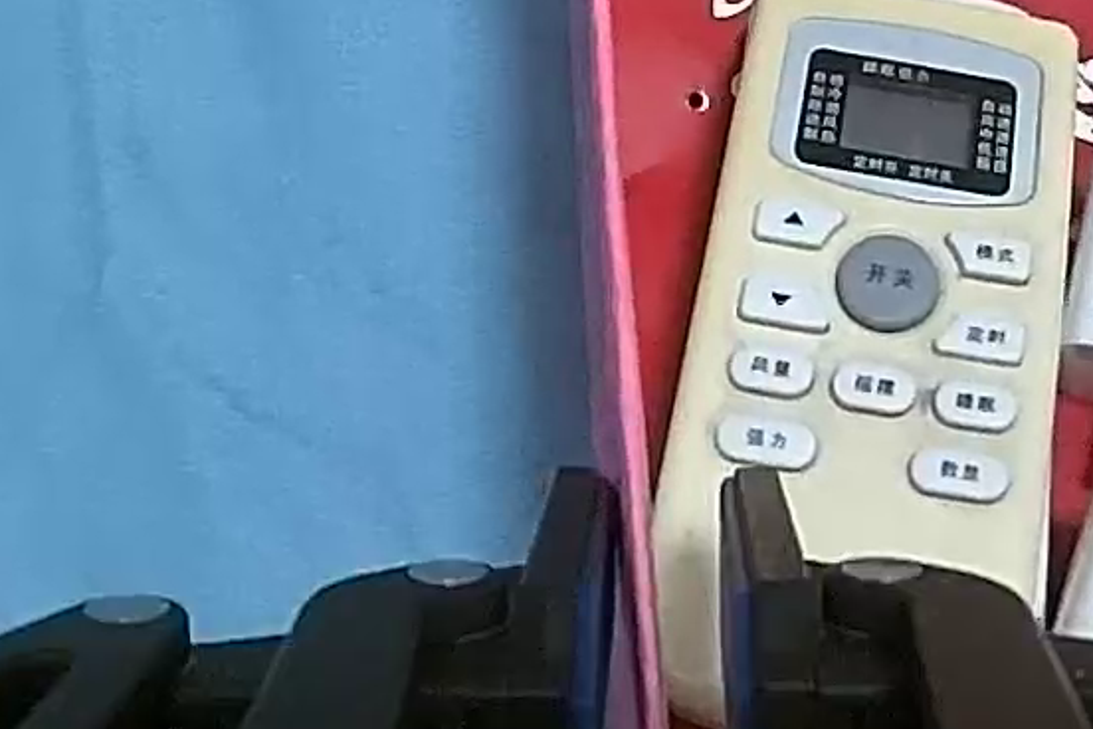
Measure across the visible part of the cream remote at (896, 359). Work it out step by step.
Physical size ≈ 5.5 cm
Edge pixels: (687, 346), (1056, 370)
Size in pixels = √((1056 - 687)² + (370 - 346)²) = 370 px
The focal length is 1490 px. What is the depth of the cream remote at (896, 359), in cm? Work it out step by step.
Distance = focal length · physical size / size in pixels = 1490 · 5.5 / 370 = 22.1 cm
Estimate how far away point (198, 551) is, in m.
0.224
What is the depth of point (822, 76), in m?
0.237
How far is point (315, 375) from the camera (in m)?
0.243
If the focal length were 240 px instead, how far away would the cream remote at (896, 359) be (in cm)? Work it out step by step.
Distance = focal length · physical size / size in pixels = 240 · 5.5 / 370 = 3.6 cm
